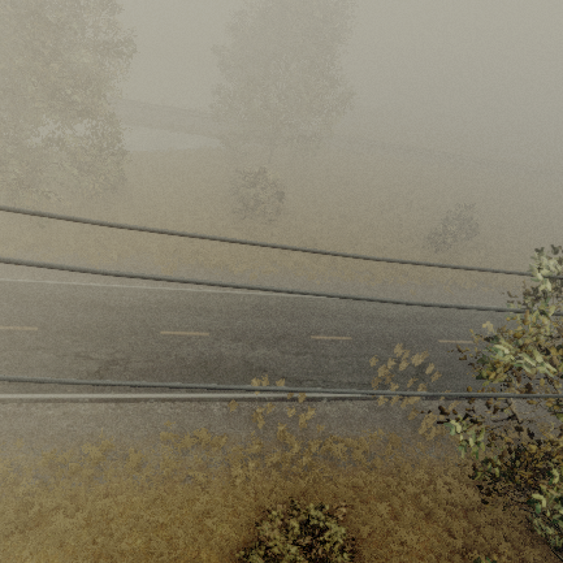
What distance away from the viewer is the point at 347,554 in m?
10.8

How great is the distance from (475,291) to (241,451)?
2095 centimetres

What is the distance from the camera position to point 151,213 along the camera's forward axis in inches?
1122

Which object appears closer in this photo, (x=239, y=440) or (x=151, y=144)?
(x=239, y=440)

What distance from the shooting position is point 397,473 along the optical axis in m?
15.8

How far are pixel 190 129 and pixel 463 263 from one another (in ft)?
98.2

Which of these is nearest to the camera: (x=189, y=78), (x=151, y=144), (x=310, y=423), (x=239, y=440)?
(x=239, y=440)

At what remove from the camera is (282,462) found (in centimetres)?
1520

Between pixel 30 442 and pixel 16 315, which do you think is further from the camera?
pixel 16 315

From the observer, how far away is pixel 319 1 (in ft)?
108

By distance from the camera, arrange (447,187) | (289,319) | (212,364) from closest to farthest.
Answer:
(212,364) < (289,319) < (447,187)

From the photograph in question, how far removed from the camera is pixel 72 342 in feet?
58.1

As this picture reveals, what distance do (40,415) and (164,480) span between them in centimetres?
534

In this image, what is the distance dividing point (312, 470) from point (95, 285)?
14161 millimetres

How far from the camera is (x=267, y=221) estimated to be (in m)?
30.7

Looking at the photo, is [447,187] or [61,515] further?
[447,187]

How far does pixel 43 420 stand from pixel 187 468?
5.65 metres

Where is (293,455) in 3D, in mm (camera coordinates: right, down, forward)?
(447, 6687, 15231)

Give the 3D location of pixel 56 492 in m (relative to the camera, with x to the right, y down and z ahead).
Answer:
(-7.19, 6.74, 12.52)
